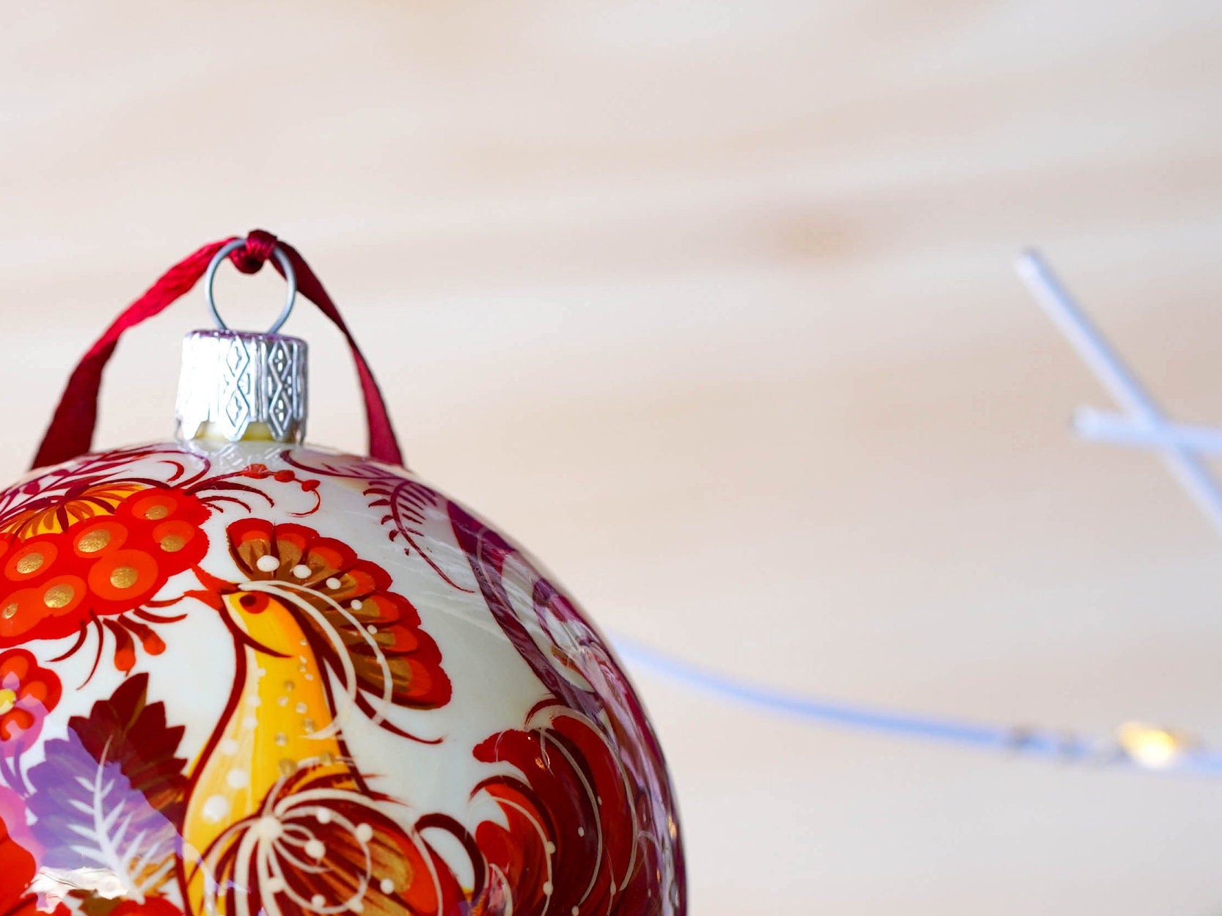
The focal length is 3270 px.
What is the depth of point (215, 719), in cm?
27.3
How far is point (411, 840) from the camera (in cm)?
27.2
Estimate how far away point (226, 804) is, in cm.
27.1
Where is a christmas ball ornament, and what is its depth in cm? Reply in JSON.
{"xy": [225, 885], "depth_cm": 27.0}
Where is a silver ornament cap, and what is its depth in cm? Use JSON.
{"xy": [243, 372], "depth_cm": 30.2}
